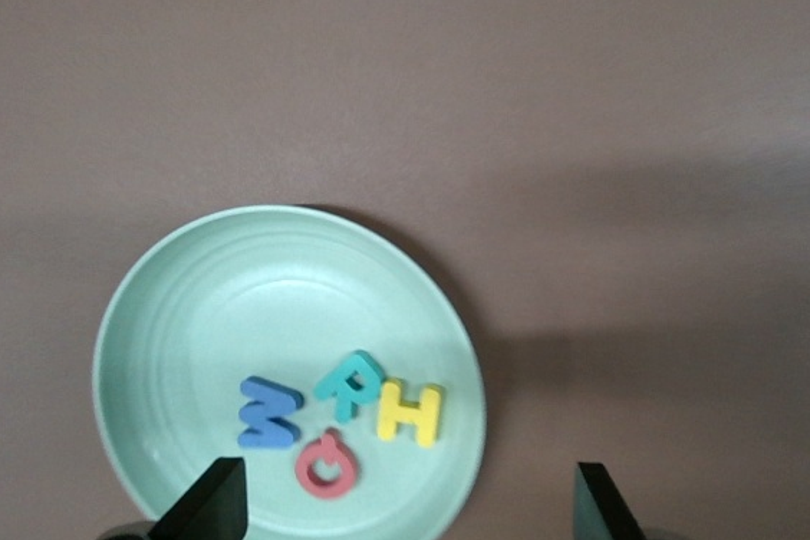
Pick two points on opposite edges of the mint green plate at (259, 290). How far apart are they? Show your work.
Physical span: about 19.9 cm
Edge pixels: (125, 277), (457, 512)
Apparent span = sqrt((457 - 125)^2 + (512 - 277)^2) = 407 px
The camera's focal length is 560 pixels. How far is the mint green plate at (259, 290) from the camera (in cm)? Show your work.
Distance = focal length * physical span / apparent span = 560 * 19.9 / 407 = 27.4 cm
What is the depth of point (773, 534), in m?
0.283
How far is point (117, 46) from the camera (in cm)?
28.0
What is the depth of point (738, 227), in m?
0.261
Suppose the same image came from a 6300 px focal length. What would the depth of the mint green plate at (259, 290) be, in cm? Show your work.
Distance = focal length * physical span / apparent span = 6300 * 19.9 / 407 = 308.0 cm
